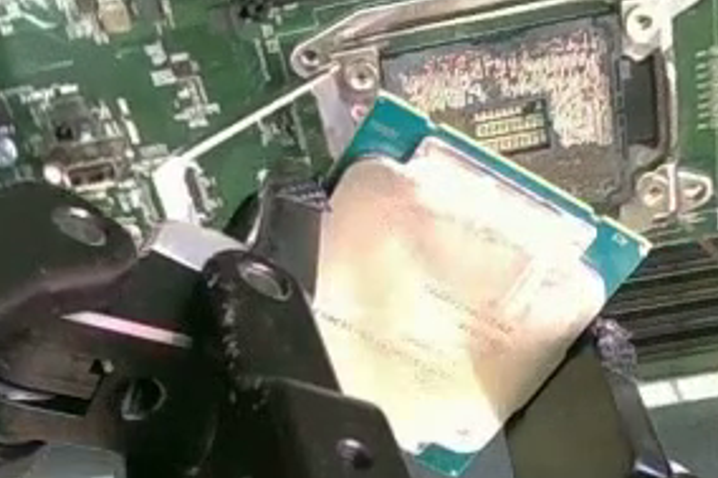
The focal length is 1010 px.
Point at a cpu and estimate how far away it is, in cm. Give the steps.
Position in the image: (453, 297)
Edges: (322, 220), (555, 363)
Apparent span = √((555 − 322)² + (363 − 220)²) = 273 px
Physical span ≈ 4.1 cm
Distance = focal length × physical span ÷ apparent span = 1010 × 4.1 ÷ 273 = 15.2 cm
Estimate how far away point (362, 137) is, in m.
0.13
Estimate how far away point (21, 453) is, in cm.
9.8
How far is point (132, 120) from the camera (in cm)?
26.5
